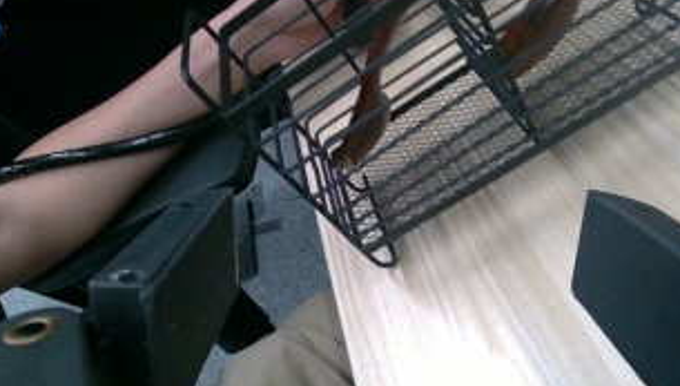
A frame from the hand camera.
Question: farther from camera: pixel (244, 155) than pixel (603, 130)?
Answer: yes

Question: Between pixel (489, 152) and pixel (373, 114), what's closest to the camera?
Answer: pixel (373, 114)

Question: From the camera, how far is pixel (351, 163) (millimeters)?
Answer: 260 millimetres

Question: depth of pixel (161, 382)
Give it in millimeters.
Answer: 68 millimetres

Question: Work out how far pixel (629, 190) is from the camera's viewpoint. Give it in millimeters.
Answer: 210 millimetres

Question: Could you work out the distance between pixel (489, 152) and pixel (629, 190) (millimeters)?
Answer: 74 millimetres

